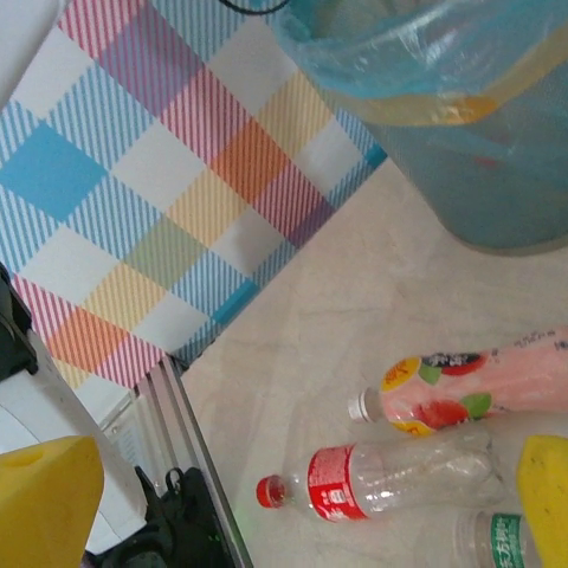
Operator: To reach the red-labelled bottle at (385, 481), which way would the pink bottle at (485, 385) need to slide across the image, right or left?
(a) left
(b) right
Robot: a
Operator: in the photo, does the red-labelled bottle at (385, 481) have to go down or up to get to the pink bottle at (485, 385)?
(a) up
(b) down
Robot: a
